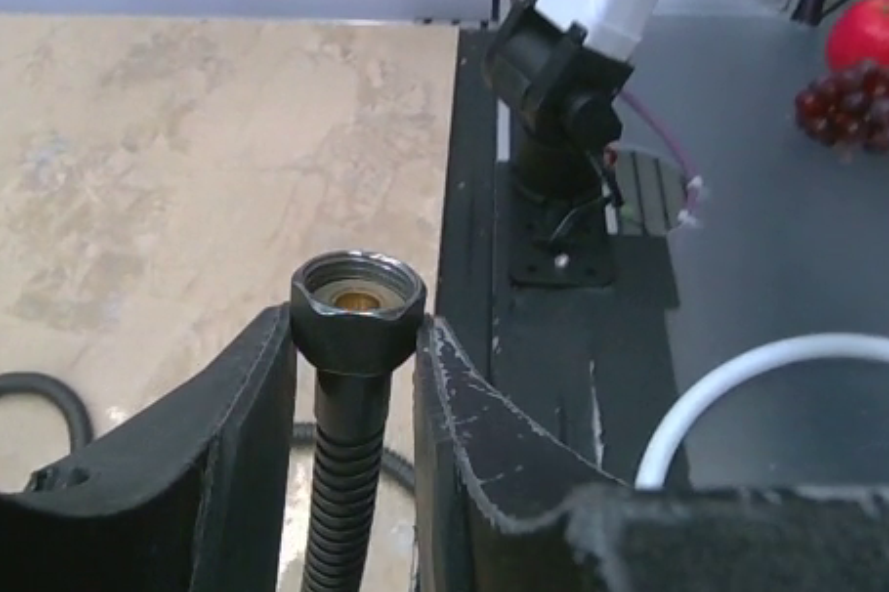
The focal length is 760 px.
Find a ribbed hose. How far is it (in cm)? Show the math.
Position in the image: (346, 465)
Opposite edges: (307, 545), (365, 552)
Span in the image = sqrt((365 - 307)**2 + (552 - 545)**2) = 58 px
Actual span ~ 1.2 cm
Distance from the camera = focal length * actual span / span in the image = 760 * 1.2 / 58 = 15.7 cm
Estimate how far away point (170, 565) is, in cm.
6.1
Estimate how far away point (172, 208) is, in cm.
59.8
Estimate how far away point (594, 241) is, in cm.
54.3
